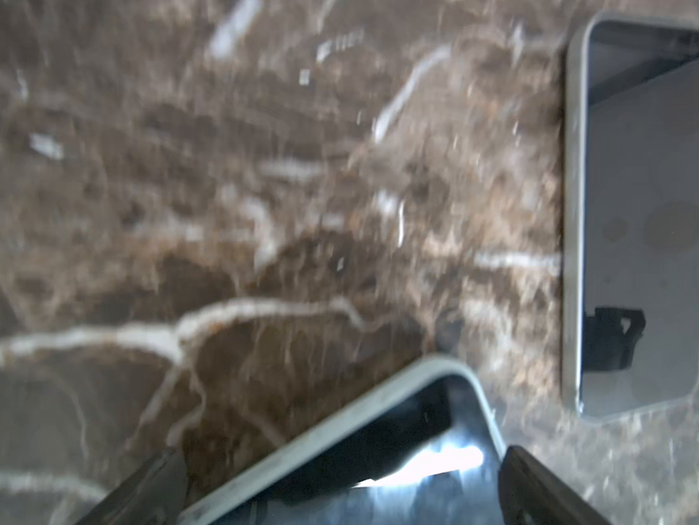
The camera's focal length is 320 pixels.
The phone at (643, 86) sits on which side of the fingers, left or right?
right
How far ahead of the fingertips, in the direction they point, is the phone at (643, 86)? (Unit: m) A rough figure will do. Digits only.
0.08
What up/down adjustment of the end effector, in its own frame, centers it on the phone at (643, 86)? (Unit: m) A rough figure will do. Digits only. Use signs: + is up.
0.10
